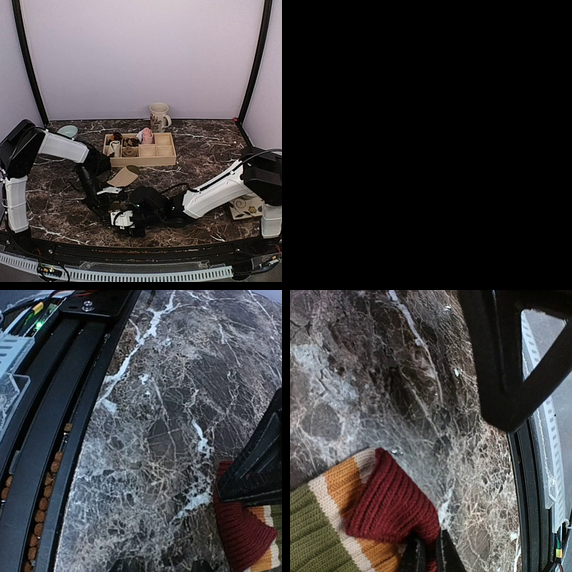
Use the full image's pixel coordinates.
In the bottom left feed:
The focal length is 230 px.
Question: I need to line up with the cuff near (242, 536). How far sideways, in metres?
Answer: 0.048 m right

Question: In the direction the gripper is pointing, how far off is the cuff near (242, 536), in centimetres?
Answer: 3.1 cm

